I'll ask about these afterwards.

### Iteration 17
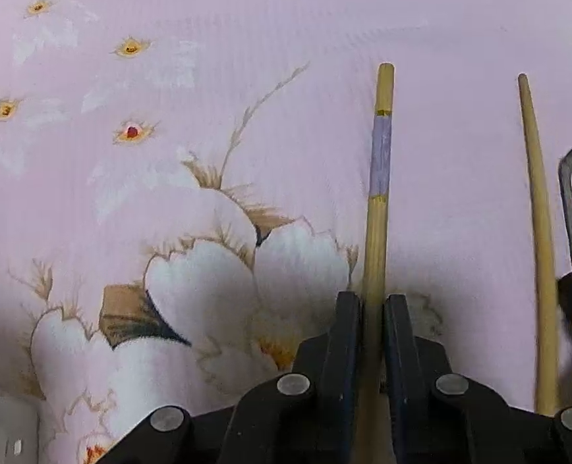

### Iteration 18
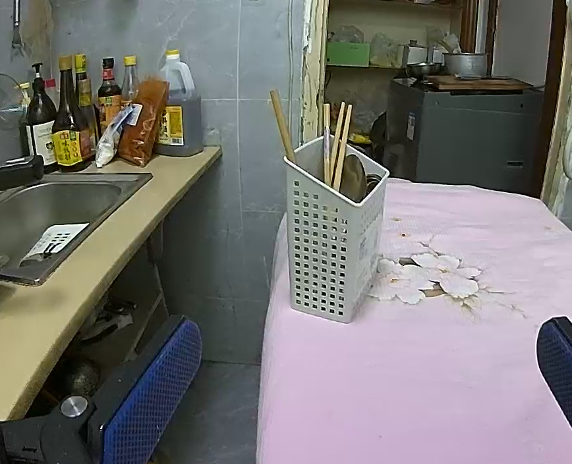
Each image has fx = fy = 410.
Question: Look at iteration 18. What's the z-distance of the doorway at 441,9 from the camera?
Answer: 192.2 centimetres

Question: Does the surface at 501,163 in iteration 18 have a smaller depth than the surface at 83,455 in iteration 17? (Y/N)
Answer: N

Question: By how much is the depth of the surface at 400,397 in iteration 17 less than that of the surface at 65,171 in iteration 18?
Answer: 79.2 centimetres

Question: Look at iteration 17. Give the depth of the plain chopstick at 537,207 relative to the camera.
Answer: 13.8 centimetres

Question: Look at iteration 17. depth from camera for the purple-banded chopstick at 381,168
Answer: 14.3 centimetres

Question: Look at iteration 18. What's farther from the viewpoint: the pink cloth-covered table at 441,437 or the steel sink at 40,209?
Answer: the steel sink

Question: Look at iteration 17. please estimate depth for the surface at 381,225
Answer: 13.4 centimetres

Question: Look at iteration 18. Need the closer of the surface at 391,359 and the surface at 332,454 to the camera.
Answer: the surface at 332,454

